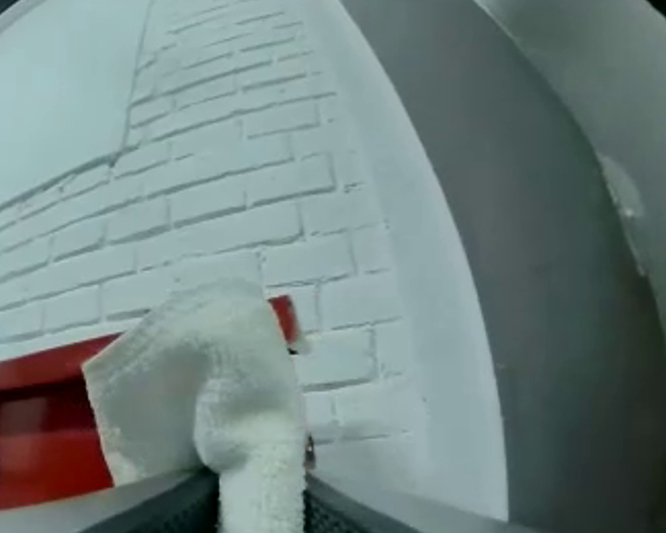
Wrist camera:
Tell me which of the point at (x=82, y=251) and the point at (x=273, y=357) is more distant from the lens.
The point at (x=82, y=251).
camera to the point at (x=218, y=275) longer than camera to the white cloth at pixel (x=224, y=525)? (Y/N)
Y.
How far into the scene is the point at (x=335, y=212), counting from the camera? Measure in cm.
41.6 cm.
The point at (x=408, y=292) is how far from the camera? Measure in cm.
37.5 cm.
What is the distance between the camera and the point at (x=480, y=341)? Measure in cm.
34.0 cm.
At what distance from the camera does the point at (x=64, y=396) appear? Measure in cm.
10.8 cm.
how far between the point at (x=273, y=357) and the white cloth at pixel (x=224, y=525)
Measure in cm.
5.3 cm.
